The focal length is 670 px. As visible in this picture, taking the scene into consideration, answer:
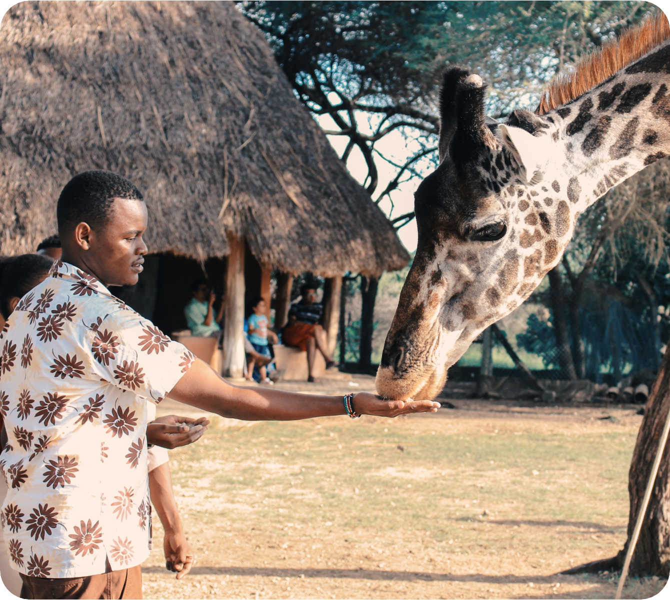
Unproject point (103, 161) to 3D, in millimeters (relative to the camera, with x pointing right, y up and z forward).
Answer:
(-3106, 1859, 8938)

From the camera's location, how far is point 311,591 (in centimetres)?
396

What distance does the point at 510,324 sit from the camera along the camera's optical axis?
19.5 metres

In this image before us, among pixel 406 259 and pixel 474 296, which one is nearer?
pixel 474 296

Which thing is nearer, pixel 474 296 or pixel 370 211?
pixel 474 296

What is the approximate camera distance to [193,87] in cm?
1012

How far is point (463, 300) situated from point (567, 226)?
0.47m

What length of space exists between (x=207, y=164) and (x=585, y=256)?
8062 millimetres

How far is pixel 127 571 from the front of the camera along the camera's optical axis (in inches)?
69.2

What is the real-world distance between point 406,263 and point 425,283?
9996mm

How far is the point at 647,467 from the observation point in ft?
12.6

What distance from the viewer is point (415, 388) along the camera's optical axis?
2125mm

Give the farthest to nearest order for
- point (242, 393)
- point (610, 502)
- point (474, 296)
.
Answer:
point (610, 502) → point (474, 296) → point (242, 393)

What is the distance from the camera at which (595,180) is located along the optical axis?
7.82 ft

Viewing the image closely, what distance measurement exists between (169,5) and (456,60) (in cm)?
489

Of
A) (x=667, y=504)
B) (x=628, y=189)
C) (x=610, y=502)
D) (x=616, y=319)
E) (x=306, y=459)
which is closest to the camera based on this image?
(x=667, y=504)

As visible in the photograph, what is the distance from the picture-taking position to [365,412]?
1.87 metres

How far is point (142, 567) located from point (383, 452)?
423cm

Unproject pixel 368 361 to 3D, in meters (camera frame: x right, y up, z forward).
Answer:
(0.78, -1.43, 15.58)

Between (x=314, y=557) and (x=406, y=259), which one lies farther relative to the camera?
(x=406, y=259)

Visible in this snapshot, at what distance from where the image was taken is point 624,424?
411 inches

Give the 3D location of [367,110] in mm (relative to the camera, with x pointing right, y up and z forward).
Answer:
(753, 4428, 15562)

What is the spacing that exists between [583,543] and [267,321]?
6.82 meters
